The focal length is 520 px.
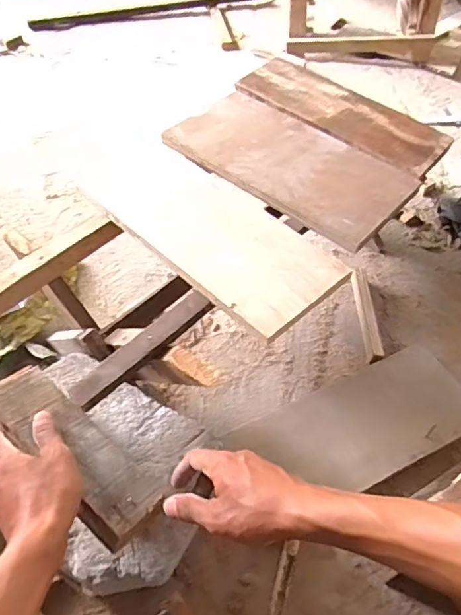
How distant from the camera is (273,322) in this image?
1.834 ft

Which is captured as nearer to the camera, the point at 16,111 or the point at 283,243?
the point at 283,243

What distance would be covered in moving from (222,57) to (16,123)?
0.579 meters

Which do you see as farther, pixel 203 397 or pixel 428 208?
pixel 428 208

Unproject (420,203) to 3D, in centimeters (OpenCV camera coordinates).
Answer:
(37.0, -20.2, 100.7)

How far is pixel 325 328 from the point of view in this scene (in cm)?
82.0

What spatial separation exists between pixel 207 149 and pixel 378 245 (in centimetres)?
36.6

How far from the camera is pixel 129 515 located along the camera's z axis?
0.458 metres

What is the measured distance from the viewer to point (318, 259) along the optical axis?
0.622m

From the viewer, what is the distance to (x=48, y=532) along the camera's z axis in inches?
15.62

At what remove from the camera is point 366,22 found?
1.583 meters

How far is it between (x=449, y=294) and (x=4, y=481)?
73.8 centimetres

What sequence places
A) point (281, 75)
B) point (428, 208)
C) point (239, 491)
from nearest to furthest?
1. point (239, 491)
2. point (281, 75)
3. point (428, 208)

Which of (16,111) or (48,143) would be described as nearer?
(48,143)

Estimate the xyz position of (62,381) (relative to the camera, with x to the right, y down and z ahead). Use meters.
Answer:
(-0.187, 0.082, 0.583)

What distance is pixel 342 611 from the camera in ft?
1.931

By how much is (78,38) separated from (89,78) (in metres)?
0.223

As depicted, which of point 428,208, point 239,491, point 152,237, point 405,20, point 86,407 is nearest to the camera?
point 239,491

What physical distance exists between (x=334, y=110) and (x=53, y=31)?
39.22 inches

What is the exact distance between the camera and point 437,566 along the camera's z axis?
1.082ft

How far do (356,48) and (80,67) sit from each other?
71.7cm

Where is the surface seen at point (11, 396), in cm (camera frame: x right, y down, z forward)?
(-21.4, 8.7, 51.5)

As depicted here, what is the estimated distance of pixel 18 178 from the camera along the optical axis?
39.49 inches
